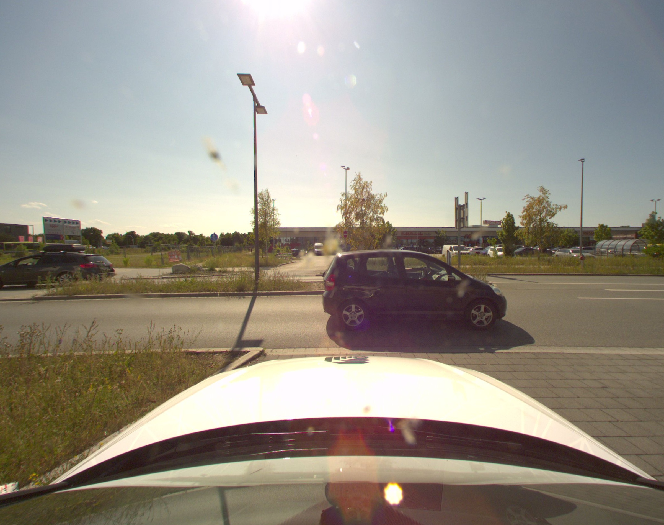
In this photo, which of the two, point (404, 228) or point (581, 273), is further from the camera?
point (404, 228)

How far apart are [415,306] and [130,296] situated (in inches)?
349

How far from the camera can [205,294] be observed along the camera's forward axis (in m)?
8.87

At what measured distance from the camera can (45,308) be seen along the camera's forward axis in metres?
7.68

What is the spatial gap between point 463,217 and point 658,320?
37.4ft

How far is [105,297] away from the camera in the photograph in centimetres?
890

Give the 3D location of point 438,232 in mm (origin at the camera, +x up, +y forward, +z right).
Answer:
(7156, 64595, 26315)

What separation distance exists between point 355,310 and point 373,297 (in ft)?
1.45

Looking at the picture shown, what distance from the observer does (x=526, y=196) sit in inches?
911

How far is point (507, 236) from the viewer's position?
2683 cm

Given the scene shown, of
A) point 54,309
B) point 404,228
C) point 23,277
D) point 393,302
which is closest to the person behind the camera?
point 393,302

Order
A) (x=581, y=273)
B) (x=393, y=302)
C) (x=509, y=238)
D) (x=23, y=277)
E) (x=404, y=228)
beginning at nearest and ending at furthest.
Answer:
(x=393, y=302) < (x=23, y=277) < (x=581, y=273) < (x=509, y=238) < (x=404, y=228)

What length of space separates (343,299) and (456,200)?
1503 centimetres

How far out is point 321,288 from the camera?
5.24 m

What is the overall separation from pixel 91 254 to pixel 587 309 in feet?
60.9

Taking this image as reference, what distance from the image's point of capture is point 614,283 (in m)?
10.6

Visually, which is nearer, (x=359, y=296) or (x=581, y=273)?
(x=359, y=296)

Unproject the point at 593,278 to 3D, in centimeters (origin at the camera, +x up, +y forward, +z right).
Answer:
(-77, 1241, 1262)

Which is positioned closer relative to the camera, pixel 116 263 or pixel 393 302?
pixel 393 302

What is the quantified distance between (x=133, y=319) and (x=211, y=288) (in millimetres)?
3021

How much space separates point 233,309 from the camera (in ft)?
23.3

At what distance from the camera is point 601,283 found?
10749 mm

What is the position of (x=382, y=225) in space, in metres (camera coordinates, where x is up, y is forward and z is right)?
(3.18, 23.43, 4.49)
